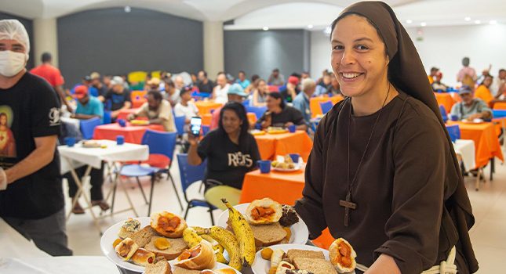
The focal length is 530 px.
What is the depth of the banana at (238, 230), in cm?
128.7
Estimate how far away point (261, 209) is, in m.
1.403
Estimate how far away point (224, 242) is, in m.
1.293
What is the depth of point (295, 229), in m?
1.432
